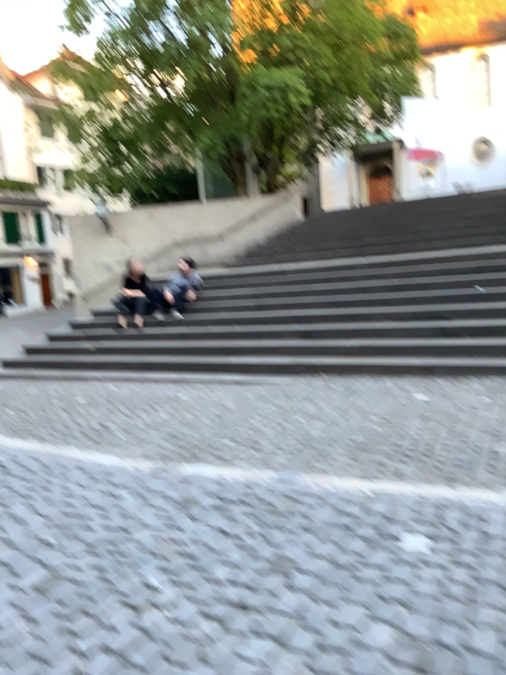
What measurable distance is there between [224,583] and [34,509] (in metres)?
1.62

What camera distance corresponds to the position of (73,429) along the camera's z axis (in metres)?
4.76

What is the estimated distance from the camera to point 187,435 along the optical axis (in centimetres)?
450

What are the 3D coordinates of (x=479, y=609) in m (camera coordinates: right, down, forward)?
(0.85, 1.04, 2.09)

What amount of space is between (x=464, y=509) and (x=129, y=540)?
5.74 ft

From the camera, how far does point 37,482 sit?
387 cm

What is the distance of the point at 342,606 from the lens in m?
2.14

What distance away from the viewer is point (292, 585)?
7.60ft

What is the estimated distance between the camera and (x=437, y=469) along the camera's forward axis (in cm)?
360

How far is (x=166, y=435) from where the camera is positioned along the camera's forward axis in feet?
14.8

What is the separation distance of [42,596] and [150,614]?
1.84 feet

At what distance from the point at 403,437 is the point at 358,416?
613mm

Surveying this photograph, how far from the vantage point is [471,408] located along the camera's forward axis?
4.52 m

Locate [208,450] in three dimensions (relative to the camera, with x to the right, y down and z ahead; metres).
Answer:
(-0.32, 0.89, 4.16)

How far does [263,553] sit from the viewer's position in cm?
258

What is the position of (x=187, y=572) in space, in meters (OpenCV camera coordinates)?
(-0.29, 1.07, 2.48)

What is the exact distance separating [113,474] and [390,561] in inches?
80.8
